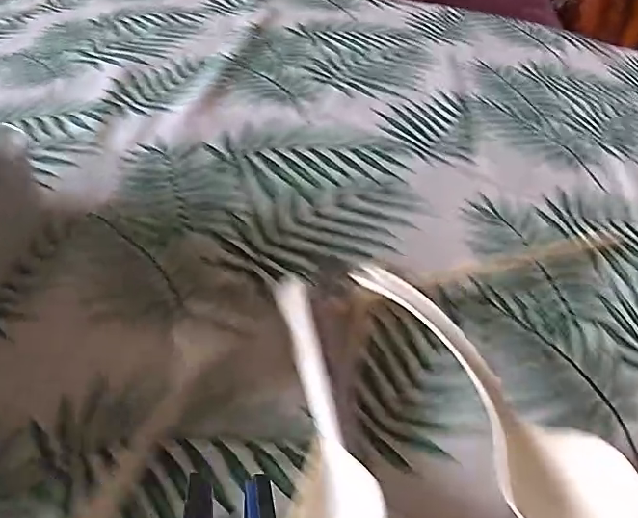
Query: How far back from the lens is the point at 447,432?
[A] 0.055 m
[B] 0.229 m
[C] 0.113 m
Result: [B] 0.229 m
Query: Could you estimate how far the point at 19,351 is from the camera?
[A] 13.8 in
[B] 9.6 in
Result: [B] 9.6 in
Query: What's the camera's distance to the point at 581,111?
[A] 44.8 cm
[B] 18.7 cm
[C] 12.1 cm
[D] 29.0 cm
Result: [A] 44.8 cm
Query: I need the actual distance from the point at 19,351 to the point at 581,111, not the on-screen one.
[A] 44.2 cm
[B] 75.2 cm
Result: [A] 44.2 cm
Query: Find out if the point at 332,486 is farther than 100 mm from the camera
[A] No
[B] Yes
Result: [B] Yes
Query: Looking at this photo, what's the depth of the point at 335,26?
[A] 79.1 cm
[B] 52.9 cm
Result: [B] 52.9 cm
